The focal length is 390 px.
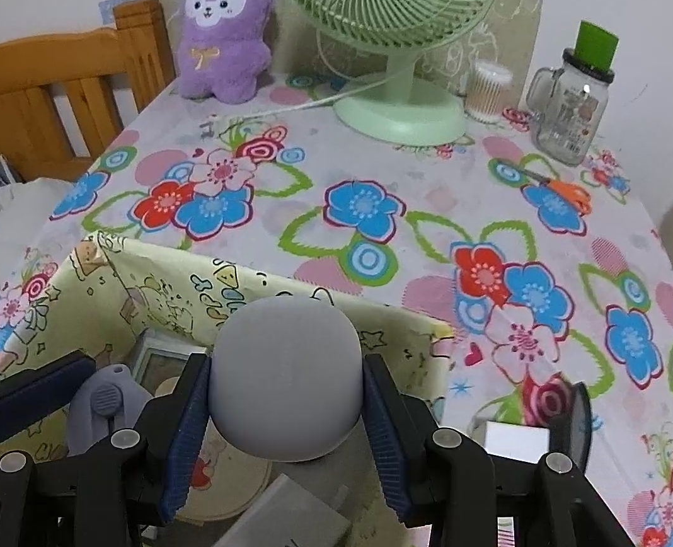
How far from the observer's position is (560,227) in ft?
1.188

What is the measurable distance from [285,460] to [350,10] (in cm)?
35.3

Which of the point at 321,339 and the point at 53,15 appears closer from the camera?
the point at 321,339

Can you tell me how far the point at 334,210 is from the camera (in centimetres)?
34.8

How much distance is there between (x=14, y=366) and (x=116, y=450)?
0.132 m

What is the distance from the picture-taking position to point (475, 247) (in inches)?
13.20

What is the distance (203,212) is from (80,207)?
0.144m

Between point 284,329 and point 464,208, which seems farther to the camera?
point 464,208

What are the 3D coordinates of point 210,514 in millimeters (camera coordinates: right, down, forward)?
(-60, 124, 163)

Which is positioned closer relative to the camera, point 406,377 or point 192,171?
point 406,377

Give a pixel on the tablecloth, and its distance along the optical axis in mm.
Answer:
(415, 188), 381 mm

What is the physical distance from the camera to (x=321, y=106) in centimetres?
48.0

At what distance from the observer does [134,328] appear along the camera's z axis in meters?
0.233

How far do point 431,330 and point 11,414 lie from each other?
168 mm

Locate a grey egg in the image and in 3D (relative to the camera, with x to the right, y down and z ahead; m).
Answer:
[287, 377], at (-0.014, 0.030, 0.108)

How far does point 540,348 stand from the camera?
0.273 m

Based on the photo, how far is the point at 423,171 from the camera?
0.401 metres

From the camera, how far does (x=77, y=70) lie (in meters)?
0.507

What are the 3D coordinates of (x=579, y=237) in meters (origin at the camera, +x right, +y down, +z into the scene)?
(0.262, -0.037, 0.356)
